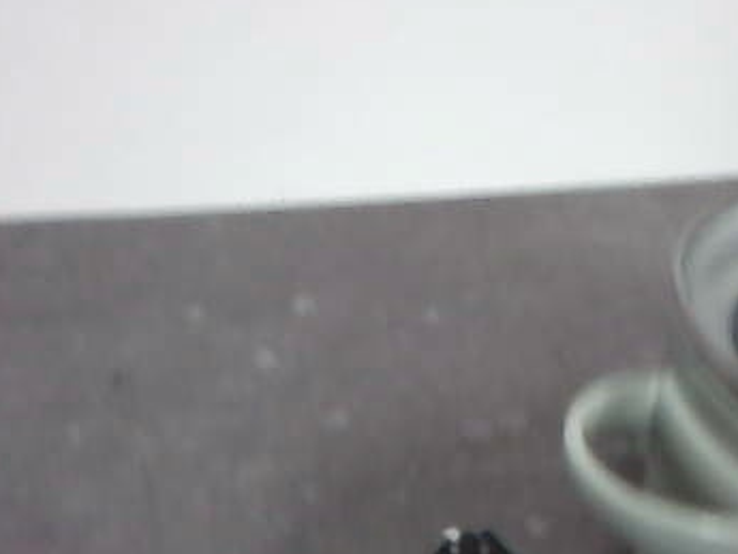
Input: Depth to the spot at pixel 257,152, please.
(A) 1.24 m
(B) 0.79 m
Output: B
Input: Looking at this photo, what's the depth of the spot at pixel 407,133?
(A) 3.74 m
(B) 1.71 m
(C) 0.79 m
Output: C
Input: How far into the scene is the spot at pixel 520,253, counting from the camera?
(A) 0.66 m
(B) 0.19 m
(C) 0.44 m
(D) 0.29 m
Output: A
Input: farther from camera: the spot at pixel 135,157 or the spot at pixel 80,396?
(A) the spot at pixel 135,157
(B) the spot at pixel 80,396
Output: A
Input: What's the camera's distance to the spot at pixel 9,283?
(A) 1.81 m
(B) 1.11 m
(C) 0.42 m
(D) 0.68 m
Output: D
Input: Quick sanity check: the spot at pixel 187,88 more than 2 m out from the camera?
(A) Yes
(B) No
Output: B
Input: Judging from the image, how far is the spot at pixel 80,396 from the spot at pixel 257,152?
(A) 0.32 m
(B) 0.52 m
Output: A
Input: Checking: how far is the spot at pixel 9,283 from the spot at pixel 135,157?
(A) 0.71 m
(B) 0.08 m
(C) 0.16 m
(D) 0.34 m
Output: C
